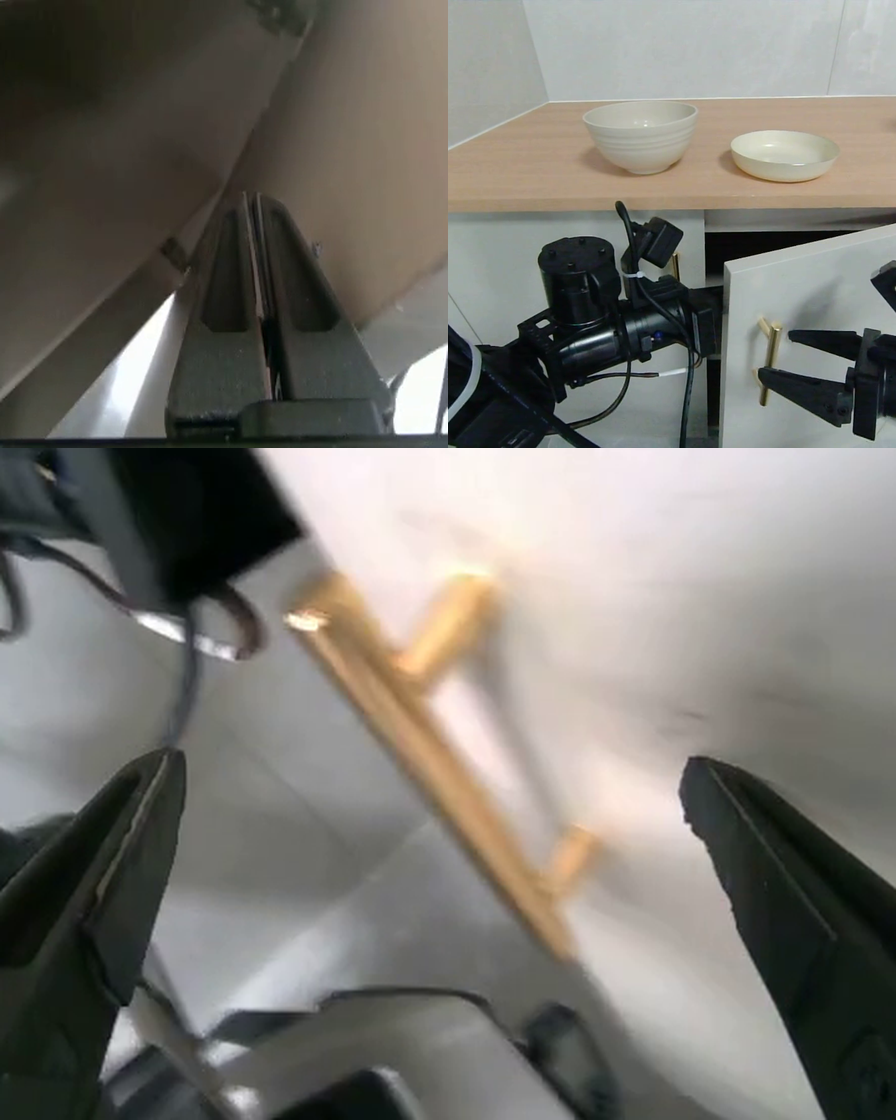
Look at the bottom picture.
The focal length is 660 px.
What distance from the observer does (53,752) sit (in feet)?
1.96

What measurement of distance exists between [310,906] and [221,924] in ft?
0.42

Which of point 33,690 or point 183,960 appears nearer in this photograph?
point 33,690

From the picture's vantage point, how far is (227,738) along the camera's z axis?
2.310 feet

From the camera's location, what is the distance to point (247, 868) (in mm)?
819

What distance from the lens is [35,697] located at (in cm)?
56.2

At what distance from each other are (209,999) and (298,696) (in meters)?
0.47

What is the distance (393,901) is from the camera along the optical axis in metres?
0.92

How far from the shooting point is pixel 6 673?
0.54 m

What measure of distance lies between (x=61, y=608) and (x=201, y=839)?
309 mm

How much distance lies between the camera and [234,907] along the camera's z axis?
0.84 meters

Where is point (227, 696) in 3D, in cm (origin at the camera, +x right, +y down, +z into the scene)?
(-22.9, -9.2, 67.4)

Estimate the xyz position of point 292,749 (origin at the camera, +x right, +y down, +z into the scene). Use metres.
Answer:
(-0.181, -0.041, 0.761)

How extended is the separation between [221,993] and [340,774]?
0.36 m

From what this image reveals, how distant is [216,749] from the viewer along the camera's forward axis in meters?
0.70

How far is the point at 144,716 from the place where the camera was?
0.63 metres

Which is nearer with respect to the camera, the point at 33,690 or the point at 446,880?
the point at 33,690

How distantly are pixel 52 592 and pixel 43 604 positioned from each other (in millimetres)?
13

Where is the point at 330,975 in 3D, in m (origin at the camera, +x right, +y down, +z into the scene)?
(-0.160, 0.261, 0.895)

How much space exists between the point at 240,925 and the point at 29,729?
0.39 m
